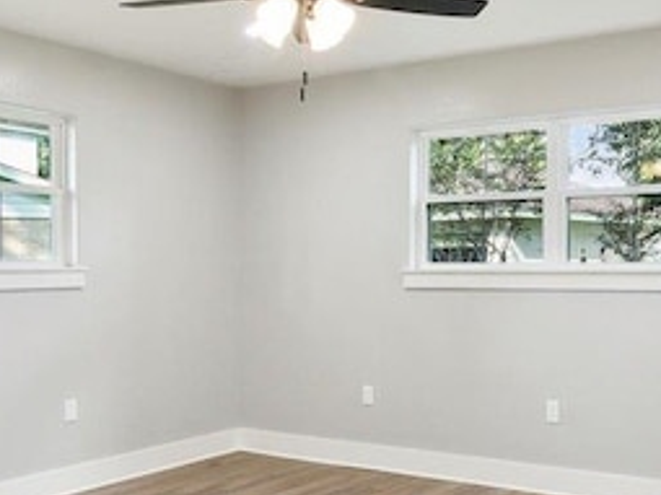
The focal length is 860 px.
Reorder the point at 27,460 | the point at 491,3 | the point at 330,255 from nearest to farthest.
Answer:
1. the point at 491,3
2. the point at 27,460
3. the point at 330,255

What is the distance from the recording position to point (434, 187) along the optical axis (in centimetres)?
560

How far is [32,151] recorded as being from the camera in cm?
520

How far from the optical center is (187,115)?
5.98 metres

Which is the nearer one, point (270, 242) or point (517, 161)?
point (517, 161)

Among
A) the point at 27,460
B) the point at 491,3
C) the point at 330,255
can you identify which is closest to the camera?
the point at 491,3

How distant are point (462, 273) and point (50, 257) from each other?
8.08 ft

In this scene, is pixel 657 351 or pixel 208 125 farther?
pixel 208 125

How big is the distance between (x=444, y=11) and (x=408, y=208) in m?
2.63

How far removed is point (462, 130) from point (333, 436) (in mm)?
2227

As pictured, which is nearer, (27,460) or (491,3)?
(491,3)

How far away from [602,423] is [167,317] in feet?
9.46

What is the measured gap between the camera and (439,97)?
5.41m

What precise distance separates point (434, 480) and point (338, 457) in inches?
31.4

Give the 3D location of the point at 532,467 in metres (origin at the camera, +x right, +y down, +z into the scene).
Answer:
(1.20, 1.30, 4.94)

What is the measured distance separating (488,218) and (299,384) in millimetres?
1794

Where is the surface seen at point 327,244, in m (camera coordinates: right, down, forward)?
(0.00, -0.01, 5.91)

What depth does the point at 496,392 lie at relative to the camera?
5.12 meters

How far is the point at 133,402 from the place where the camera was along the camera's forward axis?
556cm

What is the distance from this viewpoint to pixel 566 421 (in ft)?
15.8

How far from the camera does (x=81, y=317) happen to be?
17.3 feet

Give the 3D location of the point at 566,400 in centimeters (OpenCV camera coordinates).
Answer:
(137, 89, 484)

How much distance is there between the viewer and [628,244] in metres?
4.75
